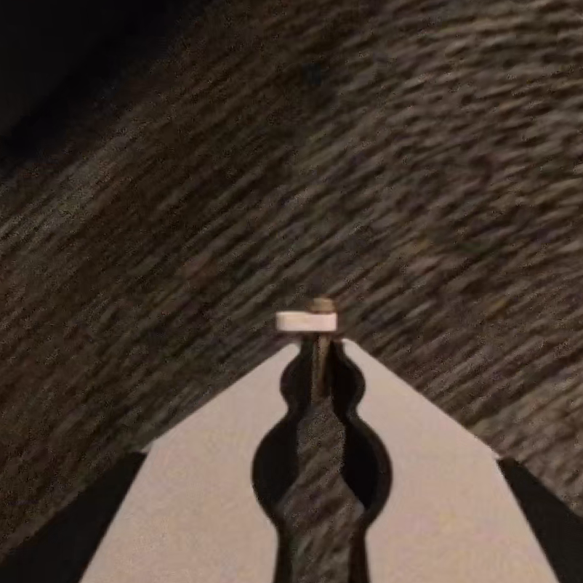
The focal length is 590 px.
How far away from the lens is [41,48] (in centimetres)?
28.7

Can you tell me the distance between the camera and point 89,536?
76mm

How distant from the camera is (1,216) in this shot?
1.025ft

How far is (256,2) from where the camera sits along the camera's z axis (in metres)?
0.281

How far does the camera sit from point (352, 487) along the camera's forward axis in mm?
107

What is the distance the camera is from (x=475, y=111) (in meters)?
0.247

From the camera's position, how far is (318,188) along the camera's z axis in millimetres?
263
